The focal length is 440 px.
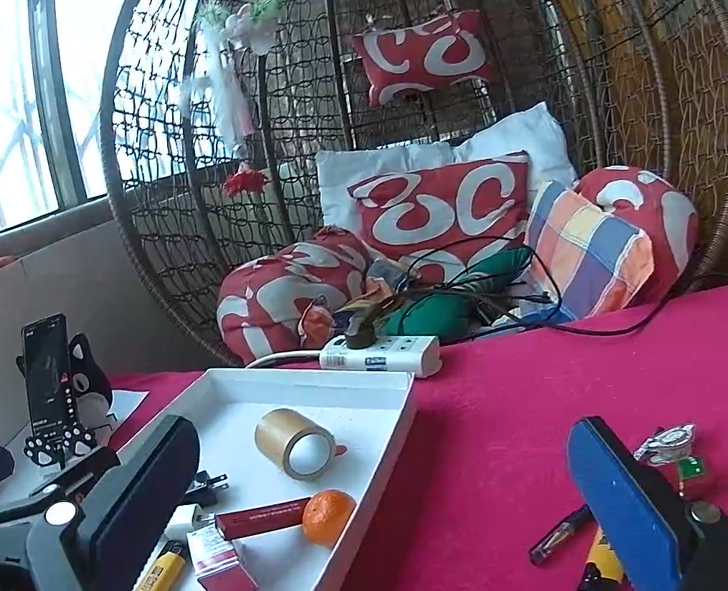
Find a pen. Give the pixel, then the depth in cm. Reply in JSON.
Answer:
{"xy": [559, 533], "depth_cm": 22.2}

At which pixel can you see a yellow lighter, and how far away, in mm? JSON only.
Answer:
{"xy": [156, 581], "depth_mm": 241}

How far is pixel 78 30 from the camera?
83.2 centimetres

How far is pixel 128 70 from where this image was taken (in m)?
0.59

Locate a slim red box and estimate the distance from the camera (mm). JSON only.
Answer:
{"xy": [261, 517], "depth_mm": 269}

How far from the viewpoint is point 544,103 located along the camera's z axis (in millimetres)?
865

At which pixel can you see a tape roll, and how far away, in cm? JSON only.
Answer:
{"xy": [295, 441], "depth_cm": 32.8}

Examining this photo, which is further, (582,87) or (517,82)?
(517,82)

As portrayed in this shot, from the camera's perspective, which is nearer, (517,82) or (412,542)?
(412,542)

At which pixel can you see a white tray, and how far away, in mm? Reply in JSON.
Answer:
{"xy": [387, 448], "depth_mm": 308}

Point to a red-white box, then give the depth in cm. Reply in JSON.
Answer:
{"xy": [222, 563], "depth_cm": 23.3}

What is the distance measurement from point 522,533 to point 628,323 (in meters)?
0.28

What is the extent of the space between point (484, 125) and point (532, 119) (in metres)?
0.17

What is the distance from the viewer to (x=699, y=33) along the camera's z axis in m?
0.42

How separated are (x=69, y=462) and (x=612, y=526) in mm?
525

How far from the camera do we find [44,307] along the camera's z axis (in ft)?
1.91

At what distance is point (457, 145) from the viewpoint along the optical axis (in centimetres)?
101.3

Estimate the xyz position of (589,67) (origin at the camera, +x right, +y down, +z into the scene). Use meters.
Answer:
(0.467, -0.478, 0.748)

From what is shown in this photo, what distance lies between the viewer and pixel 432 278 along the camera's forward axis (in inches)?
32.91

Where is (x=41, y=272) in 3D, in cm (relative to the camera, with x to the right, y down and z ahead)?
(-53.0, -3.5, 58.5)

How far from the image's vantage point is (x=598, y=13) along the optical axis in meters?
0.72

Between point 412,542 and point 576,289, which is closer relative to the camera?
point 412,542

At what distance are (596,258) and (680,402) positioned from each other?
24.3 centimetres
